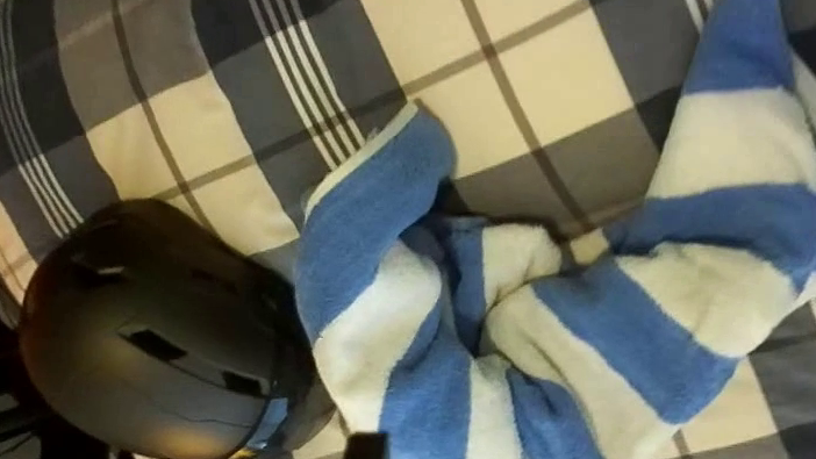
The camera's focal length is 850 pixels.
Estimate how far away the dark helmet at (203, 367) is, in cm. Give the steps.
Physical size ~ 29.0 cm
Edge pixels: (40, 262), (307, 434)
Size in the image = sqrt((307 - 40)**2 + (434 - 262)**2) = 318 px
Depth = focal length * physical size / size in the image = 850 * 29.0 / 318 = 77.5 cm
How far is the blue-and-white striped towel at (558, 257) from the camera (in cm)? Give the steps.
Physical size ~ 40.5 cm
Edge pixels: (354, 429), (799, 57)
Size in the image = sqrt((799 - 354)**2 + (429 - 57)**2) = 580 px
Depth = focal length * physical size / size in the image = 850 * 40.5 / 580 = 59.4 cm
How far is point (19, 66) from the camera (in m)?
0.795
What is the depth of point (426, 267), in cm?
63.6
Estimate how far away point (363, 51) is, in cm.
67.4
